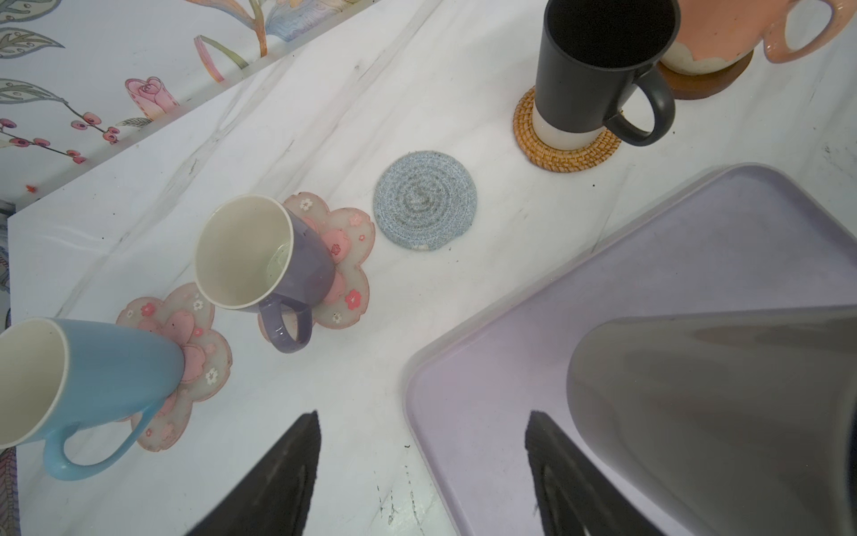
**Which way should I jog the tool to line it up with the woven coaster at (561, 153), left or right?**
right

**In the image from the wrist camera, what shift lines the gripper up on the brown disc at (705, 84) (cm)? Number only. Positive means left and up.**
(-27.3, 9.9)

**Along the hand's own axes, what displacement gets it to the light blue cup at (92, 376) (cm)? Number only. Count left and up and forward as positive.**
(24.8, -8.6, 10.2)

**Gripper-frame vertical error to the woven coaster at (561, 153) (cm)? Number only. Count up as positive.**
4.2

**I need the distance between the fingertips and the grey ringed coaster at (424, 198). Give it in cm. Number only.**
24.4

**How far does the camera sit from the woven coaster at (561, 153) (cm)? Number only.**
30.3

